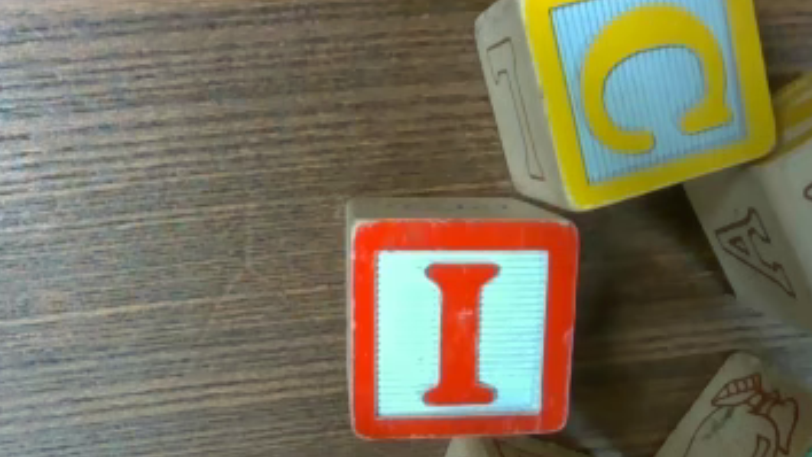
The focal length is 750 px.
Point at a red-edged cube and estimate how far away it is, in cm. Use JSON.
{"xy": [462, 265], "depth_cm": 9.6}
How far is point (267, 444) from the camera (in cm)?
13.0
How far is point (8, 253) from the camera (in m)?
0.118
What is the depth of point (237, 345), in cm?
12.6
